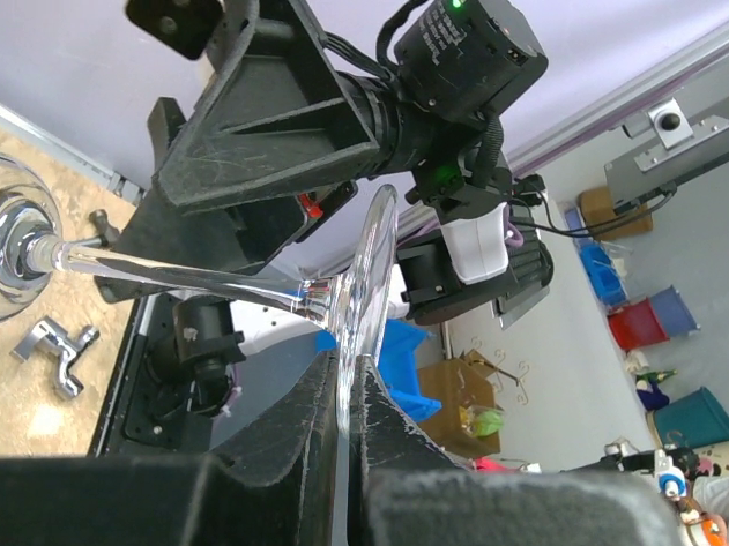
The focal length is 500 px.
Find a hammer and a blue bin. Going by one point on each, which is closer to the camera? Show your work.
Hammer: pixel (98, 219), depth ≈ 62.8 cm
Blue bin: pixel (694, 424), depth ≈ 233.2 cm
Depths: 62.8 < 233.2
Closer: hammer
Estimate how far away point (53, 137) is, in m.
0.661
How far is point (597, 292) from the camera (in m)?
2.857
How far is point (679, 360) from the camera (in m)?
2.571
